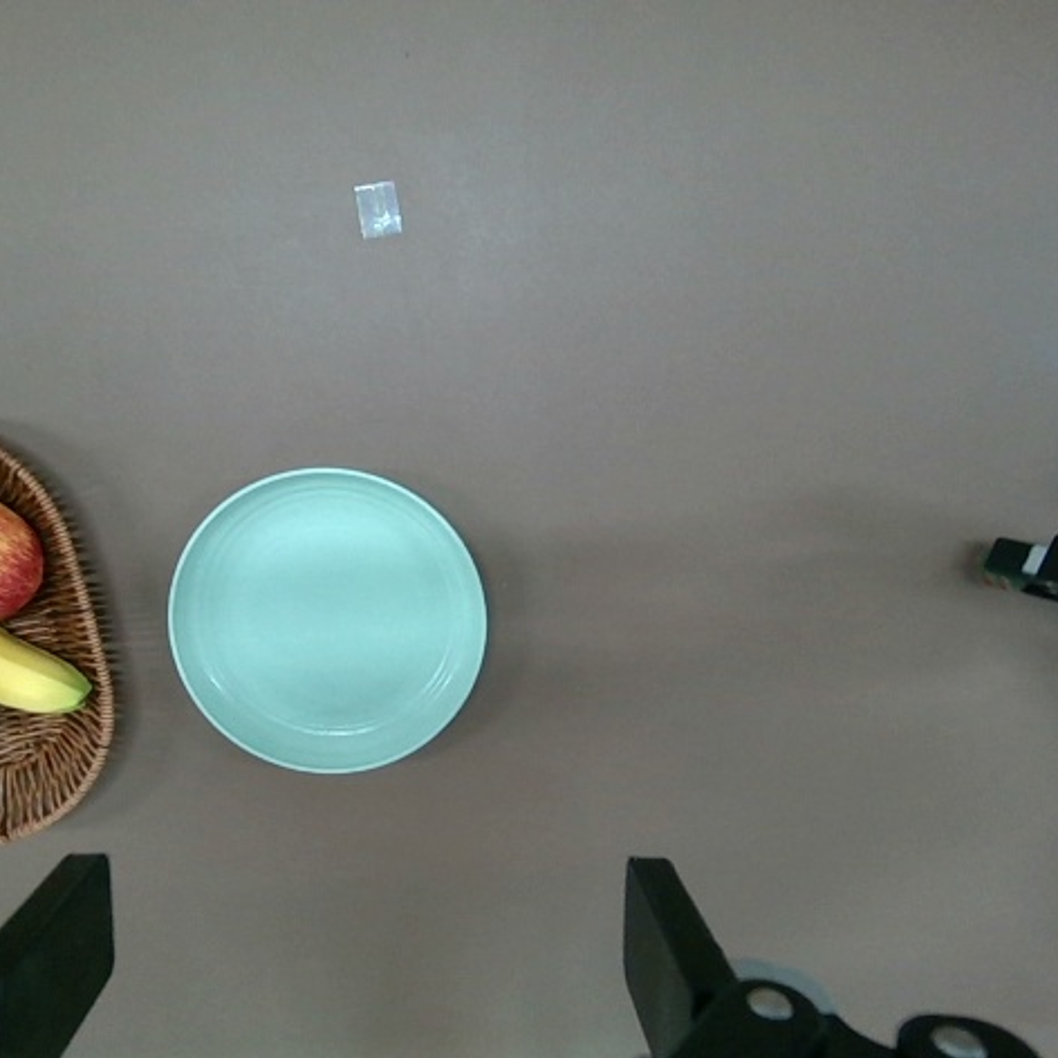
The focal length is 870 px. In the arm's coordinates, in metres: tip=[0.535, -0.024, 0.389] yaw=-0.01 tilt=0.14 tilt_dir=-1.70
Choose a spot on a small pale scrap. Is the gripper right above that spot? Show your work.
Small pale scrap: pixel (377, 200)
Spot straight below the gripper: (418, 512)
Error right in the image ≈ -0.020 m
Error up in the image ≈ 0.183 m
Image right, in the arm's axes = (cos(yaw), sin(yaw)) = (cos(-0.01), sin(-0.01)) = (1.000, -0.010)
Image up, in the arm's axes = (-sin(yaw), cos(yaw)) = (0.010, 1.000)
Move = error right × image right + error up × image up = -0.020 × (1.000, -0.010) + 0.183 × (0.010, 1.000) = (-0.018, 0.183) m
Target = tip + move = (0.535, -0.024) + (-0.018, 0.183) = (0.517, 0.159) m
Distance to move = √((-0.018)² + 0.183²) = 0.184 m
Lined up (within 0.02 m)? 0.184 ≥ 0.02, so no
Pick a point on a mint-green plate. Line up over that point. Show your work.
Mint-green plate: pixel (326, 595)
Spot straight below the gripper: (418, 512)
Error right in the image ≈ -0.060 m
Error up in the image ≈ -0.055 m
Image right, in the arm's axes = (cos(yaw), sin(yaw)) = (cos(-0.01), sin(-0.01)) = (1.000, -0.010)
Image up, in the arm's axes = (-sin(yaw), cos(yaw)) = (0.010, 1.000)
Move = error right × image right + error up × image up = -0.060 × (1.000, -0.010) + (-0.055) × (0.010, 1.000) = (-0.061, -0.054) m
Target = tip + move = (0.535, -0.024) + (-0.061, -0.054) = (0.474, -0.078) m
Distance to move = √((-0.061)² + (-0.054)²) = 0.081 m
Lined up already (within 0.02 m)? 0.081 ≥ 0.02, so no
